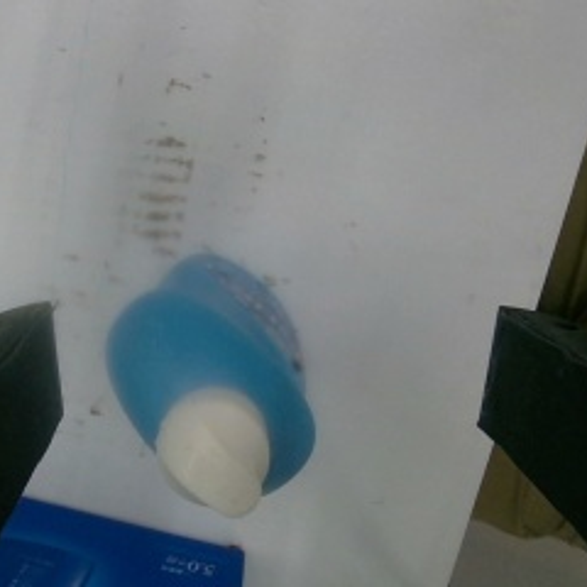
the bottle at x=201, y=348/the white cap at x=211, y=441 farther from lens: the bottle
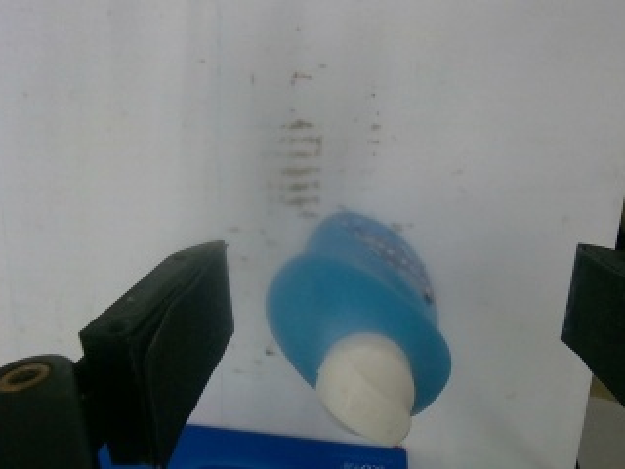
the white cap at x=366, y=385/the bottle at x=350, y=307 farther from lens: the bottle
